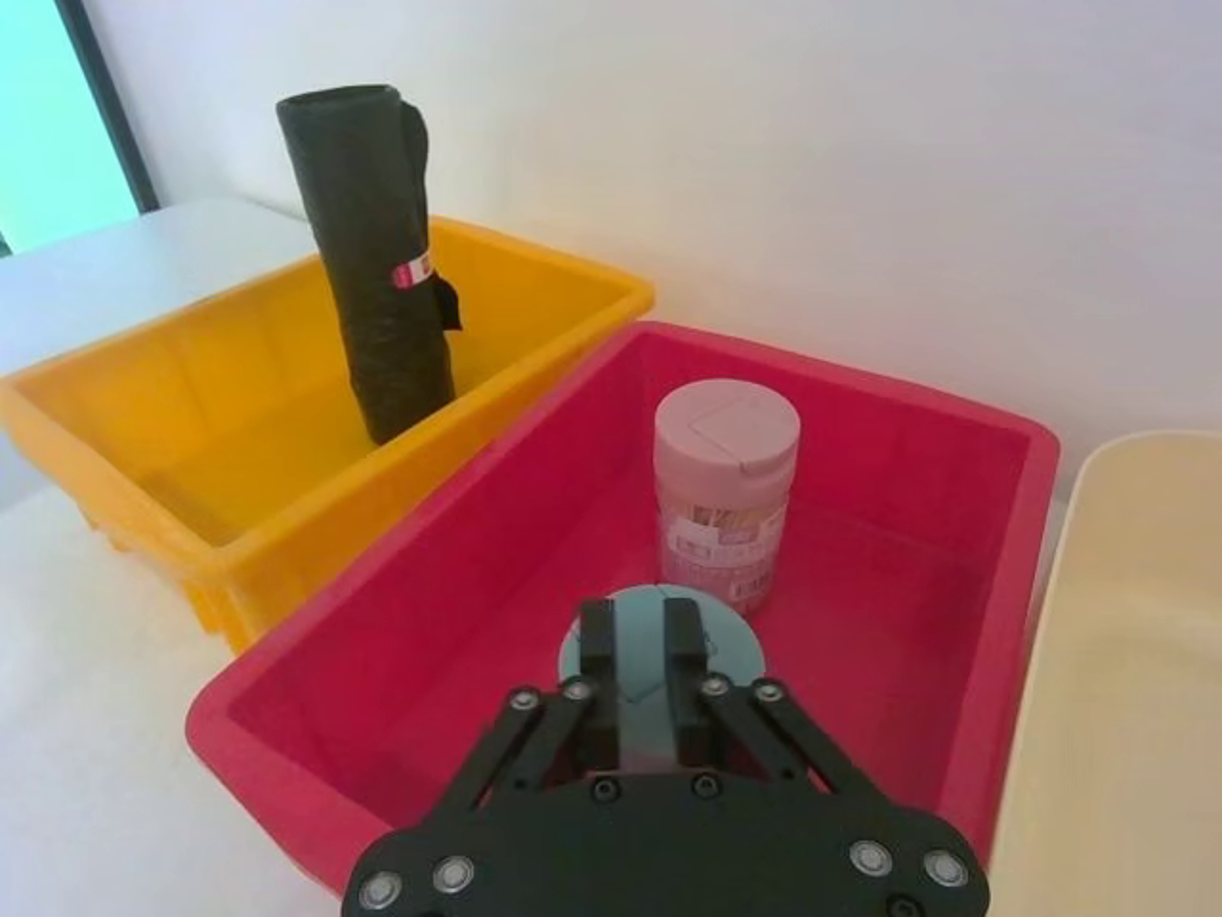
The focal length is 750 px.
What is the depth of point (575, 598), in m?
0.30
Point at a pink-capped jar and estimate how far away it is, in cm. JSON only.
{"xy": [720, 488], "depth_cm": 24.3}
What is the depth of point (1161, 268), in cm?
28.9
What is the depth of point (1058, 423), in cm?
34.2
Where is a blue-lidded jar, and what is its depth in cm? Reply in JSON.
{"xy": [736, 637], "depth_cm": 18.2}
